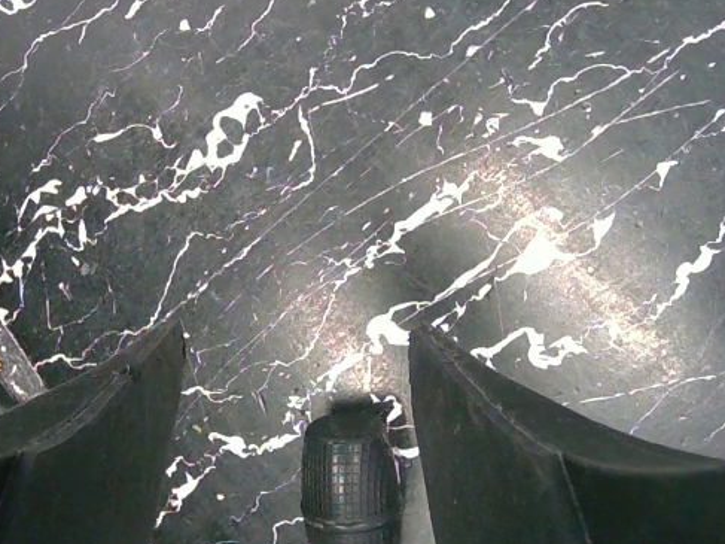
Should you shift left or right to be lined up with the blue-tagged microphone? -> right
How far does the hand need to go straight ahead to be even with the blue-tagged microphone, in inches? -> 0.3
